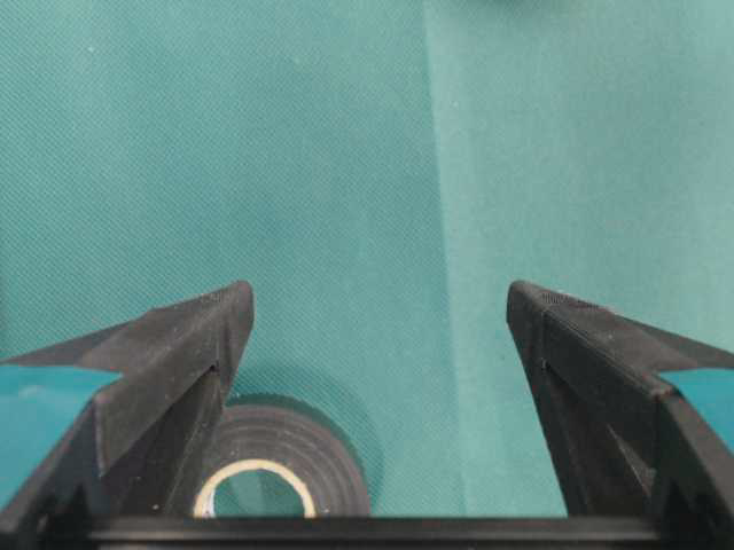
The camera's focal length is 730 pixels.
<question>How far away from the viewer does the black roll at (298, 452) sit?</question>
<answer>22.2 centimetres</answer>
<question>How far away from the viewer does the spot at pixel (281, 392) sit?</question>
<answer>24.0 centimetres</answer>
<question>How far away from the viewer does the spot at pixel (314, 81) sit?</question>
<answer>24.0 centimetres</answer>
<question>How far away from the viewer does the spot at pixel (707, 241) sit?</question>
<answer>24.6 centimetres</answer>
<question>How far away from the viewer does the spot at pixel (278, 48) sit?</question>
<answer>24.0 centimetres</answer>
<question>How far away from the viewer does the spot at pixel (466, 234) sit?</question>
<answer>24.3 centimetres</answer>
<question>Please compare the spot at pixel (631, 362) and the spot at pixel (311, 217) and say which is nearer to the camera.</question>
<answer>the spot at pixel (631, 362)</answer>
